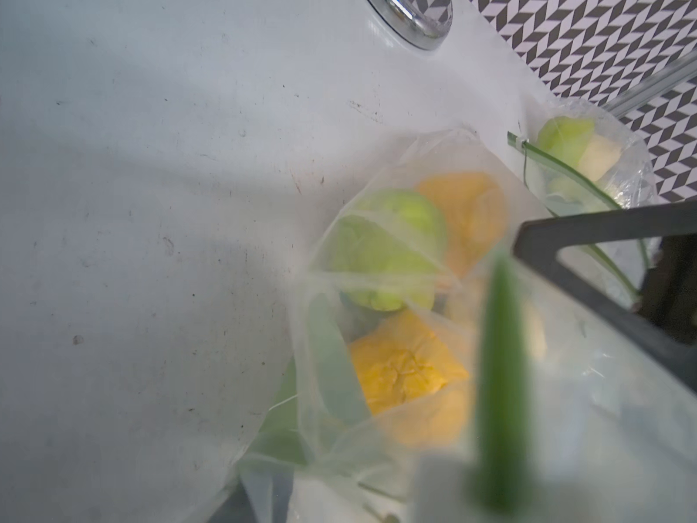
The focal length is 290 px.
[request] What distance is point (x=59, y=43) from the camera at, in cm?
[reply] Around 14.6 cm.
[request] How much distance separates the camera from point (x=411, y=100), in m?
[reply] Close to 0.304 m.
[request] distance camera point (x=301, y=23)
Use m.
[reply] Looks like 0.238 m.
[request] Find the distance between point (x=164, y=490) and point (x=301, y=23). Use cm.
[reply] It comes to 29.1 cm.
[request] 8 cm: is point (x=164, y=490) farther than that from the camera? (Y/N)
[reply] Y
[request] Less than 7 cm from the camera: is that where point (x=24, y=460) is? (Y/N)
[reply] N
